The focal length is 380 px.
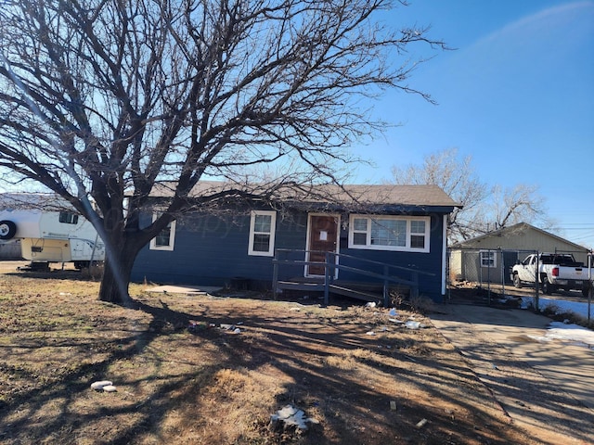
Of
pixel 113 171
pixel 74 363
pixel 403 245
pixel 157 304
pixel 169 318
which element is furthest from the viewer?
pixel 403 245

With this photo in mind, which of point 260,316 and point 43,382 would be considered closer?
point 43,382

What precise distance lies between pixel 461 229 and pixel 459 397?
30287 mm

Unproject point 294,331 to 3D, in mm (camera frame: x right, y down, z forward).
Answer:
(-40, 1893, 6574)

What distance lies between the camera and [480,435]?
308cm

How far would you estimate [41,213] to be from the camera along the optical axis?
14.8 meters

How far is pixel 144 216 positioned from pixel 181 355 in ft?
31.1

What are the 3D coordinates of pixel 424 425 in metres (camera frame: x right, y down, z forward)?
(1.07, 1.70, 3.18)

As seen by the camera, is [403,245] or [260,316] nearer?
[260,316]

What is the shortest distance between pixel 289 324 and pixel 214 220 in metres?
6.59

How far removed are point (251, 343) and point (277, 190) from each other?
3.18m

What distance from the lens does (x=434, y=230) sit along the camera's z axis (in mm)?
11195

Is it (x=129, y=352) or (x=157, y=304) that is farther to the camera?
(x=157, y=304)

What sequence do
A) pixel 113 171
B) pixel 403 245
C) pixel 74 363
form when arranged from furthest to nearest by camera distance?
pixel 403 245 > pixel 113 171 > pixel 74 363

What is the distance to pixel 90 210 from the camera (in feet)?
25.0

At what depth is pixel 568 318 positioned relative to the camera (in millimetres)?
9094

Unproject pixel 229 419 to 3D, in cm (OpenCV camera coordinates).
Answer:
(-56, 164, 315)

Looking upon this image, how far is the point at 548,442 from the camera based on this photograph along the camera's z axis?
3.08 metres

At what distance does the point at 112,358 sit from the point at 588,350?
7284mm

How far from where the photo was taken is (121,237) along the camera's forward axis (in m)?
7.81

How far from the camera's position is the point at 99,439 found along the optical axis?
9.05 ft

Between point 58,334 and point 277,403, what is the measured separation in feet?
12.6

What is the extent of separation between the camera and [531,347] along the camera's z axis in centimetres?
644
